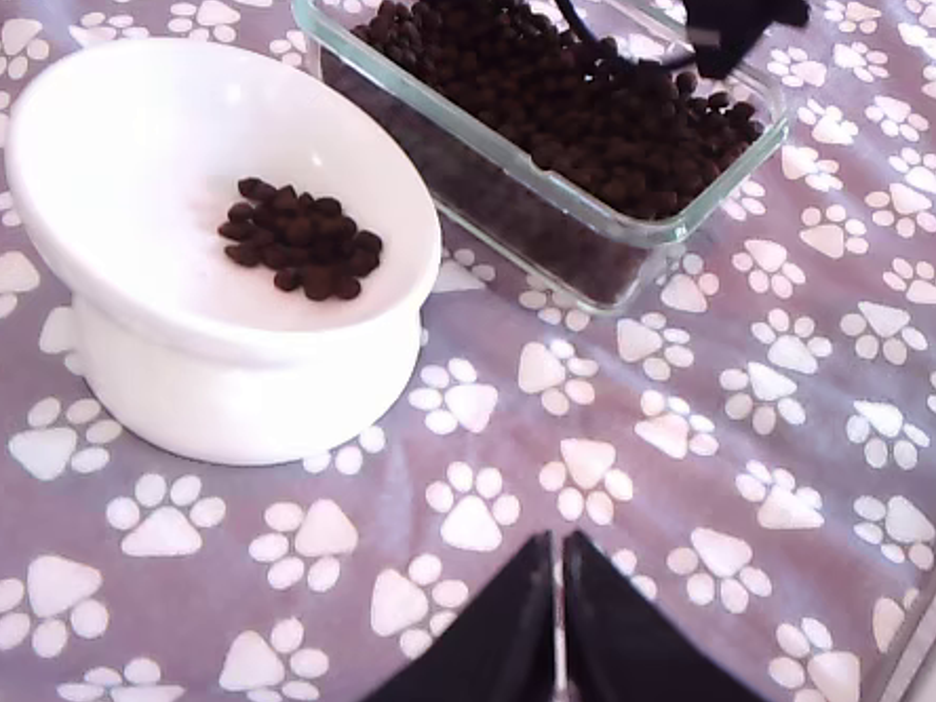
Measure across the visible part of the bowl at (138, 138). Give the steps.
Actual size: about 14.6 cm
Opposite edges: (157, 39), (323, 449)
Size in the image = sqrt((323 - 157)^2 + (449 - 39)^2) = 442 px
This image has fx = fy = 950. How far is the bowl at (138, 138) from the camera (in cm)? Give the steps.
Distance = focal length * actual size / size in the image = 950 * 14.6 / 442 = 31.4 cm
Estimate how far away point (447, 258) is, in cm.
38.6
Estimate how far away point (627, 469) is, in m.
0.34
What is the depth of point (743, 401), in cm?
37.0
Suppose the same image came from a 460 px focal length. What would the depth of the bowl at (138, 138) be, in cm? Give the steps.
Distance = focal length * actual size / size in the image = 460 * 14.6 / 442 = 15.2 cm
